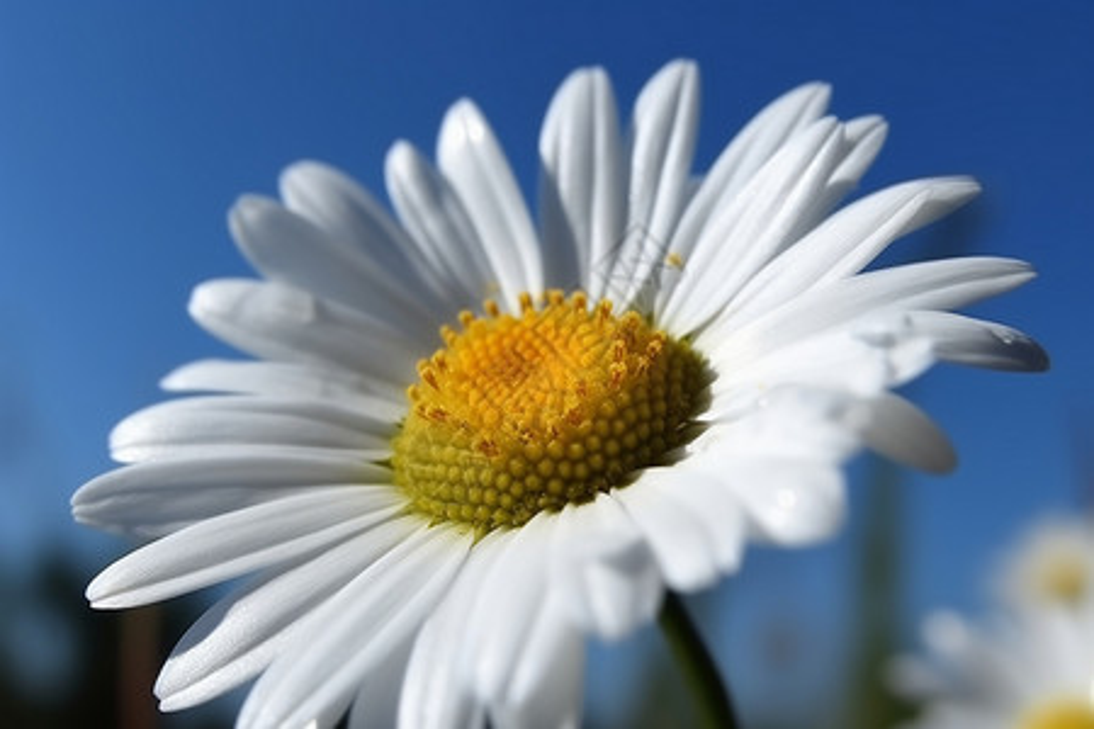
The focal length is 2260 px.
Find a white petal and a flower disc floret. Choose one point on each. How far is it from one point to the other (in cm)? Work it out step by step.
White petal: at (869, 300), depth ≈ 9.5 cm
Flower disc floret: at (543, 411), depth ≈ 10.5 cm
Difference in the image plane ≈ 1.5 cm
Depth difference = 10.5 - 9.5 = 1.0 cm
Total distance = sqrt(difference in the image plane^2 + depth difference^2) = sqrt(1.5^2 + 1.0^2) = 1.8 cm
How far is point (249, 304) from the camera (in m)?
0.120
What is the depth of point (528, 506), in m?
0.102
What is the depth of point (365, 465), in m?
0.112
